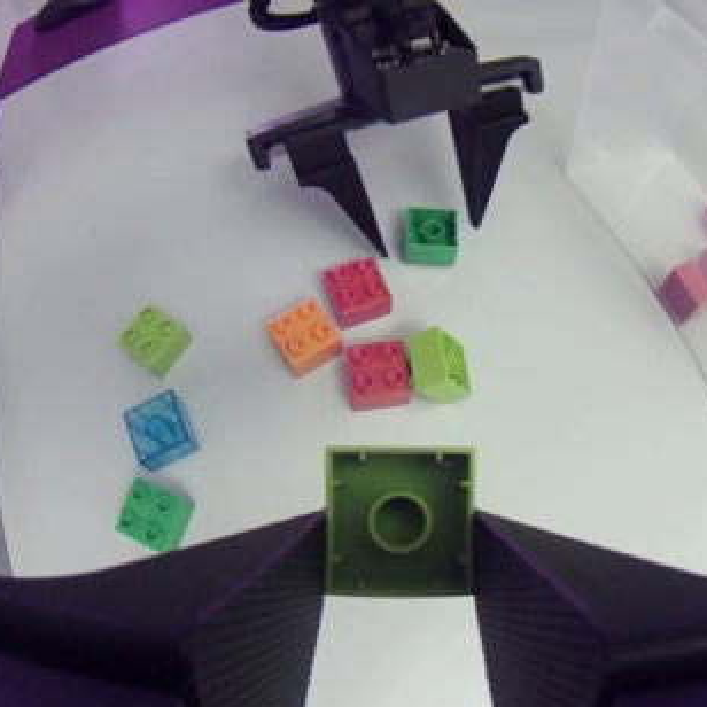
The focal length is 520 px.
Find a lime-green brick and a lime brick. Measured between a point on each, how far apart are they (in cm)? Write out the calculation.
Lime-green brick: pixel (154, 340), depth ≈ 27.5 cm
Lime brick: pixel (398, 490), depth ≈ 10.3 cm
Gap across the image ≈ 15.0 cm
Depth gap = 27.5 − 10.3 = 17.2 cm
Distance = √(gap across the image² + depth gap²) = √(15.0² + 17.2²) = 22.8 cm
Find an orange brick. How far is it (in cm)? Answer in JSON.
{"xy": [301, 331], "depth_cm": 28.3}
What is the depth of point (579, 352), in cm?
31.2
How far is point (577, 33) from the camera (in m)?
0.468
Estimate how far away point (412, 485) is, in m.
0.103
